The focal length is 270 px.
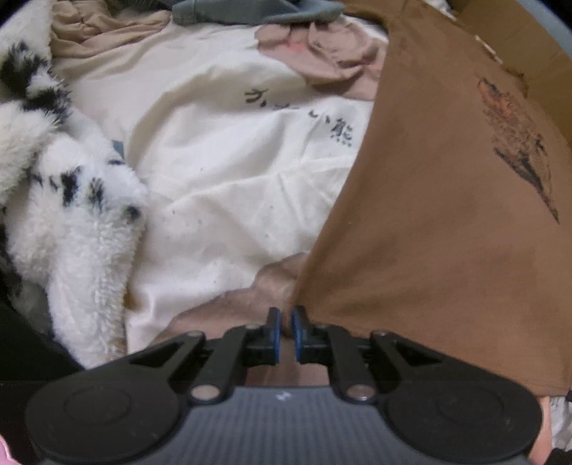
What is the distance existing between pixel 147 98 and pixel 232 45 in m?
0.090

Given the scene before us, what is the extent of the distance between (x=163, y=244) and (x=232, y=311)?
0.167ft

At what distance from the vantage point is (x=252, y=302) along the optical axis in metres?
0.148

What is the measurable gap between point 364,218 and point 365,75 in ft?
0.519

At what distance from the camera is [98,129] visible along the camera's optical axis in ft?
0.407

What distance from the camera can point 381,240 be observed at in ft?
0.566

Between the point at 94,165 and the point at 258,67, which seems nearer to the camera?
the point at 94,165

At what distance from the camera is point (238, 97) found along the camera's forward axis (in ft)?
0.559

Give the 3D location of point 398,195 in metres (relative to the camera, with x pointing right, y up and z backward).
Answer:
(0.079, 0.036, -0.180)

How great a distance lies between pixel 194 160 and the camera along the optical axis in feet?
0.494

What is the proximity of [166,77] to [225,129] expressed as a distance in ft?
0.270

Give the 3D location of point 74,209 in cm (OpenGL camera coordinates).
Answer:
(-9.2, 1.5, -8.4)

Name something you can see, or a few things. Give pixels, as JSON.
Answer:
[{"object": "brown T-shirt", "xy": [429, 233]}]

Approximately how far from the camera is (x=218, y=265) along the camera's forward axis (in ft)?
0.466

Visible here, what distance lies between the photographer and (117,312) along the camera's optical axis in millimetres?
94

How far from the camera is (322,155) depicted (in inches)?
7.28

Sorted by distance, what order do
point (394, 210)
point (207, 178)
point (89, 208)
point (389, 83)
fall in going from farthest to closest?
point (389, 83), point (394, 210), point (207, 178), point (89, 208)

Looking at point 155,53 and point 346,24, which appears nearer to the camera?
point 155,53
